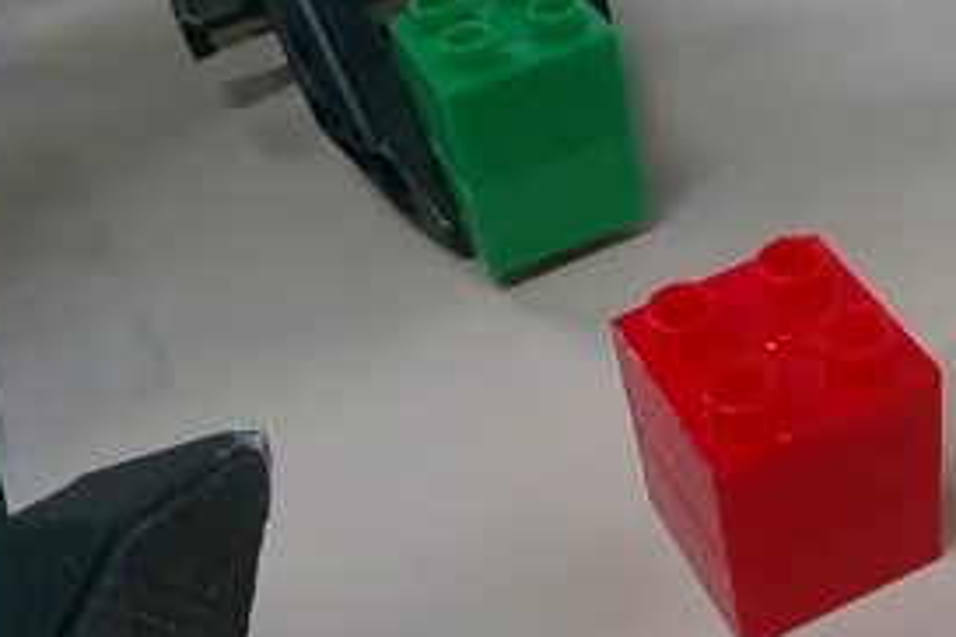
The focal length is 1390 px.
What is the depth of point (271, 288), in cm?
24.8
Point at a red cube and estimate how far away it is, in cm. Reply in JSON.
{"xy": [786, 435], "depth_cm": 15.9}
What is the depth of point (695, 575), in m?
0.188
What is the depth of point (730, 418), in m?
0.159
